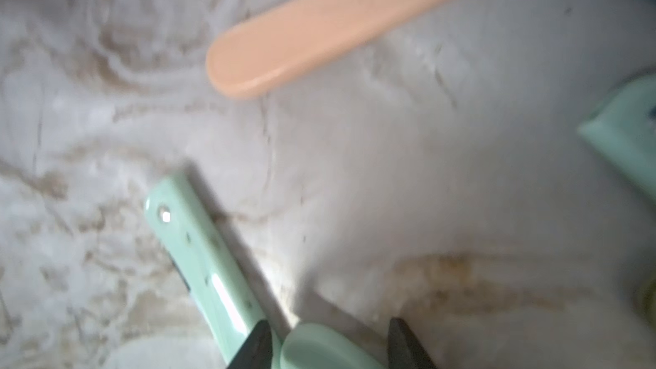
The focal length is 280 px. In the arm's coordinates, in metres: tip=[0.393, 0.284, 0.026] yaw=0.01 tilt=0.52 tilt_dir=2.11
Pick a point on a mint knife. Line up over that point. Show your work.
Mint knife: at (327, 367)
Where the gripper would land: (338, 325)
Error right in the image ≈ -0.002 m
Error up in the image ≈ -0.011 m
Image right, in the arm's axes = (cos(yaw), sin(yaw)) = (cos(0.01), sin(0.01)) = (1.000, 0.010)
Image up, in the arm's axes = (-sin(yaw), cos(yaw)) = (-0.010, 1.000)
Move = error right × image right + error up × image up = -0.002 × (1.000, 0.010) + (-0.011) × (-0.010, 1.000) = (-0.002, -0.011) m
Goal = tip + move = (0.393, 0.284) + (-0.002, -0.011) = (0.391, 0.273) m
Length of the move = √((-0.002)² + (-0.011)²) = 0.011 m
Lined up to begin with (within 0.02 m)? 0.011 < 0.02, so yes
